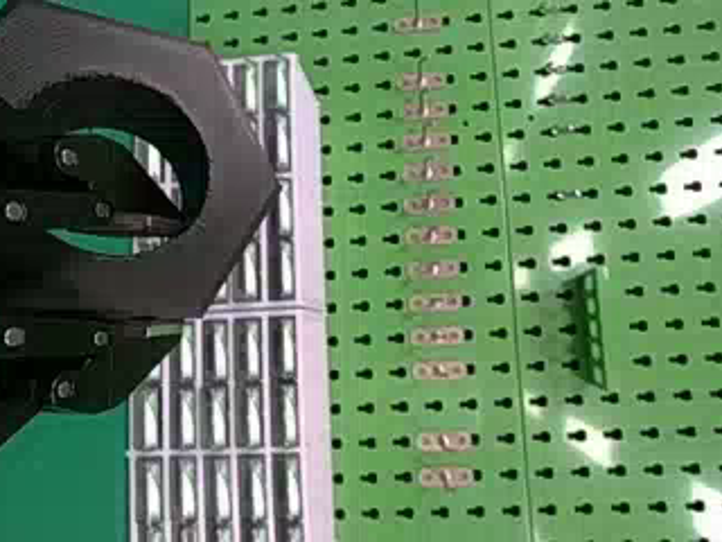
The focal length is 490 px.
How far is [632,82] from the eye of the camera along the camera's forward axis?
721 millimetres

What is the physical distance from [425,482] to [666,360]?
0.382 meters

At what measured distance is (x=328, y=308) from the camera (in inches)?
29.21

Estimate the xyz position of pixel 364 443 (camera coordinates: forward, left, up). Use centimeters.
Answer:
(71.6, -0.6, -25.5)

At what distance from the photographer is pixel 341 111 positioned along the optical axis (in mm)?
776

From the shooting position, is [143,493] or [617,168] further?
[617,168]

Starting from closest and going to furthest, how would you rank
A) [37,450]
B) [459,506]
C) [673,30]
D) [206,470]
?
[37,450]
[206,470]
[459,506]
[673,30]

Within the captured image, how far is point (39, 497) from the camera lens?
1.564 ft

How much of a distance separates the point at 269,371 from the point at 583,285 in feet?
1.442

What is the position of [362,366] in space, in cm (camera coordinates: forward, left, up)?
(71.9, -0.2, -14.2)

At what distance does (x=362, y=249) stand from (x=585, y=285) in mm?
323

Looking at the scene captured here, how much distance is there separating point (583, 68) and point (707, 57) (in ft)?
0.614

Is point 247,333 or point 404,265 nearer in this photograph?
point 247,333

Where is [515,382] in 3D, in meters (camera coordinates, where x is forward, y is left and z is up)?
(0.689, -0.222, -0.160)

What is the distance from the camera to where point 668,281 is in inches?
26.70

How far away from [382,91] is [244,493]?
1.981 ft

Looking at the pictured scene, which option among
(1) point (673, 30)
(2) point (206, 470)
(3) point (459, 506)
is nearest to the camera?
(2) point (206, 470)

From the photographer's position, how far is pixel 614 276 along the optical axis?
2.263 feet

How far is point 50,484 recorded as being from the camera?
1.611ft

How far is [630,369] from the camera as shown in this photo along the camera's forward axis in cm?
67.0

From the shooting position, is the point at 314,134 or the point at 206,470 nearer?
the point at 206,470

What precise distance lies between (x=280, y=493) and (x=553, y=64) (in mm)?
720

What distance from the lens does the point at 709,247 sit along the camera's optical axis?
2.220 ft
